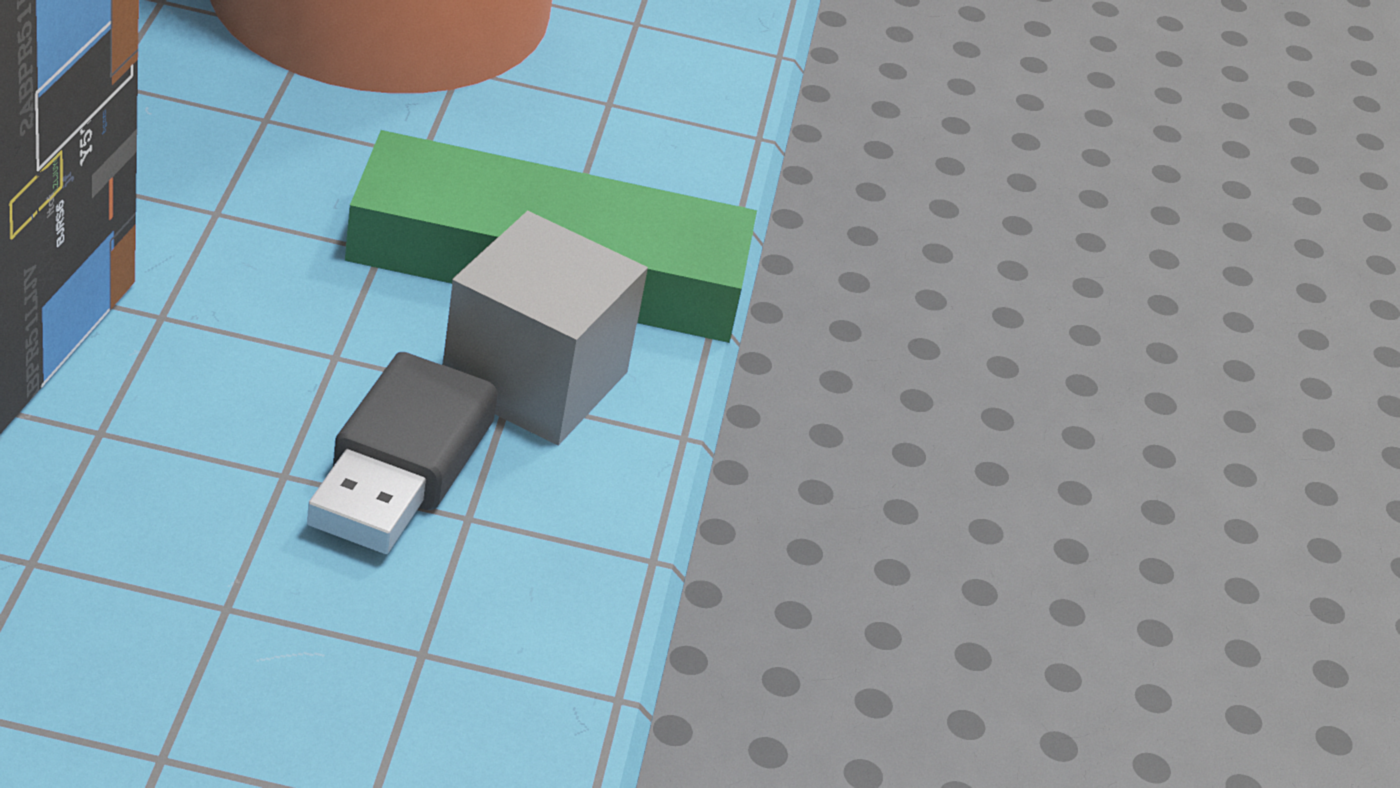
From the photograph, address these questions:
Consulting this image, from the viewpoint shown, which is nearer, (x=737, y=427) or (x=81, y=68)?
(x=81, y=68)

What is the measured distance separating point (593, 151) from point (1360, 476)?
4.491ft

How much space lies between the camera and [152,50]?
16.08 inches

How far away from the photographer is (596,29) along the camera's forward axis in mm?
435

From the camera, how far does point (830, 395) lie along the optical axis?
1.661 m

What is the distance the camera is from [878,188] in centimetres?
184.8

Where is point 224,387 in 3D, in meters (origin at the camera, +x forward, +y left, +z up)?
(0.351, 0.068, 0.001)

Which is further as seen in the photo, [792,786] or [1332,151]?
[1332,151]

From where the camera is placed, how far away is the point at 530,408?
35.1 centimetres

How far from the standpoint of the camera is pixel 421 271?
0.375 m

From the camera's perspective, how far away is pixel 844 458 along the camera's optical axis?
1616 mm

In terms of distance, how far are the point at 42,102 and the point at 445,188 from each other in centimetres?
7.7

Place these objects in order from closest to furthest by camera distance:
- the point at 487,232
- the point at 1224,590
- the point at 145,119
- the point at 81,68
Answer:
1. the point at 81,68
2. the point at 487,232
3. the point at 145,119
4. the point at 1224,590

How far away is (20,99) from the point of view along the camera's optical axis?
307mm

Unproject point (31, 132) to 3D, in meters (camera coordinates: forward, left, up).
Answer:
(0.313, 0.085, 0.033)

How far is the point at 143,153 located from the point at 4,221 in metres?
0.075

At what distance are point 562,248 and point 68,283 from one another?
6.9 centimetres

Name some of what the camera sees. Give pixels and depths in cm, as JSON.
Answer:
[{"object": "plug", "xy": [401, 450], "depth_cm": 33.4}]
